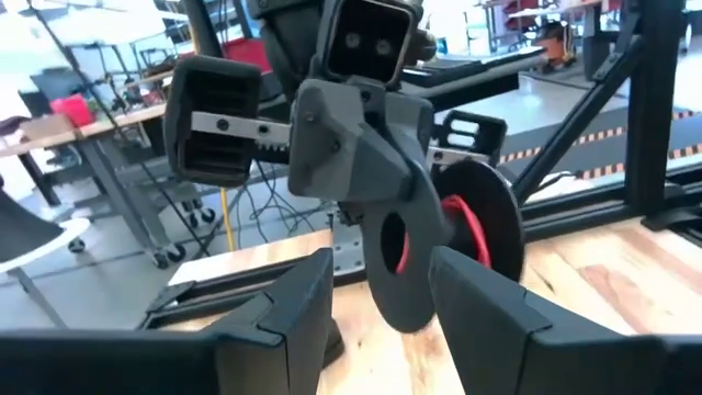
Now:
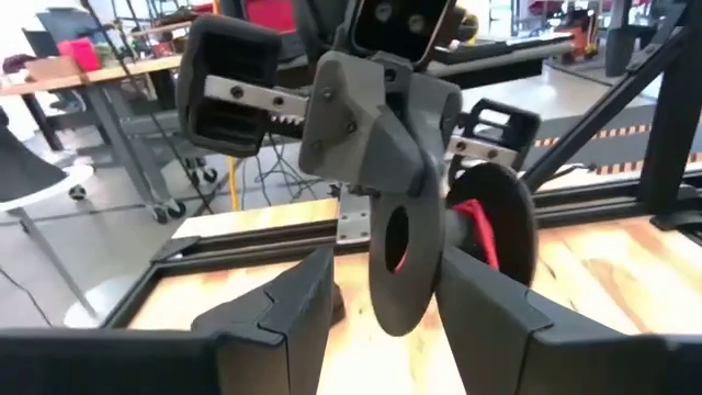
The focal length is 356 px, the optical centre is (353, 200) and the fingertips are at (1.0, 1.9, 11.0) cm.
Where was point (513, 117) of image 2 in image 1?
[482, 125]
